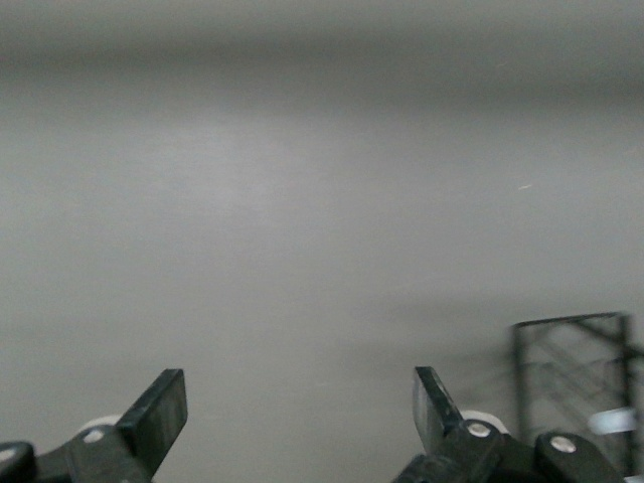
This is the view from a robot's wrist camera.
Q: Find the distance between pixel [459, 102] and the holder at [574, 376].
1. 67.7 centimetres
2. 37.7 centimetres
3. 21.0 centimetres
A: 2. 37.7 centimetres
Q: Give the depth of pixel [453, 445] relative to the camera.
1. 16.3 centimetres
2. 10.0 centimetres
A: 2. 10.0 centimetres
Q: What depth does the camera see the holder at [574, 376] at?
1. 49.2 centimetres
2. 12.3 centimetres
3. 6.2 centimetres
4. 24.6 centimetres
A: 1. 49.2 centimetres
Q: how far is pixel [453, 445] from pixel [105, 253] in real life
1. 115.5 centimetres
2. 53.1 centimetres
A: 2. 53.1 centimetres
